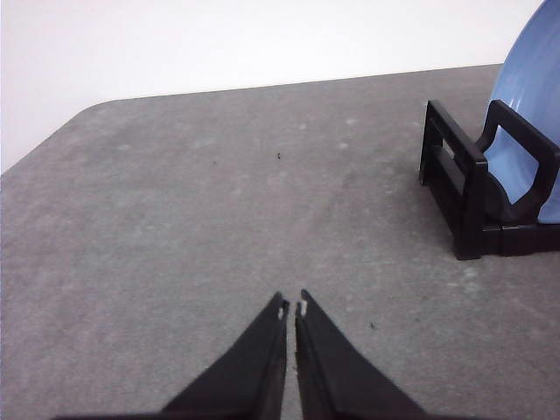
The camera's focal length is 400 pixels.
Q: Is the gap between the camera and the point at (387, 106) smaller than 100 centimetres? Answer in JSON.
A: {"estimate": true}
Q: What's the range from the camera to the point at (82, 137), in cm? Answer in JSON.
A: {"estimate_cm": 58.7}
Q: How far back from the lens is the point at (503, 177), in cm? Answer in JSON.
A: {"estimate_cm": 32.9}
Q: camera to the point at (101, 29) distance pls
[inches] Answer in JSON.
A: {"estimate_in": 25.9}
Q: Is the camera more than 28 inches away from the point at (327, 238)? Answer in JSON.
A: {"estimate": false}
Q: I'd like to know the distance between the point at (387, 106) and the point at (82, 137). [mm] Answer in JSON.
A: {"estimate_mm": 445}
